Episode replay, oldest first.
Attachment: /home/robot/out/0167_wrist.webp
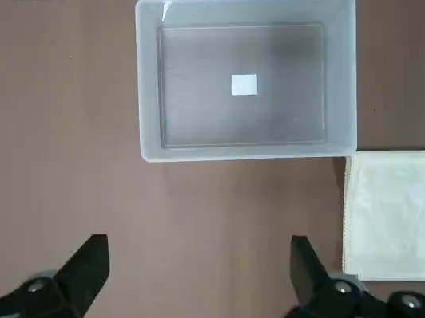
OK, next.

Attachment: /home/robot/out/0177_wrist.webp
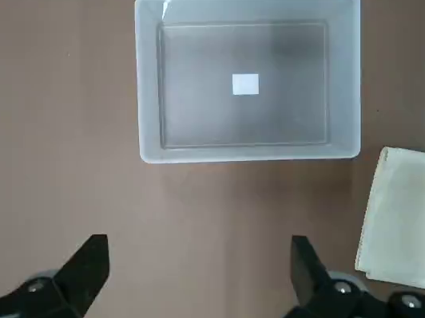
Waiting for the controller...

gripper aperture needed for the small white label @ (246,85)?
Roughly 4.7 centimeters.
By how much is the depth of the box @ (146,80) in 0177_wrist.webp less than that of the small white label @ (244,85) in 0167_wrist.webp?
8.8 centimeters.
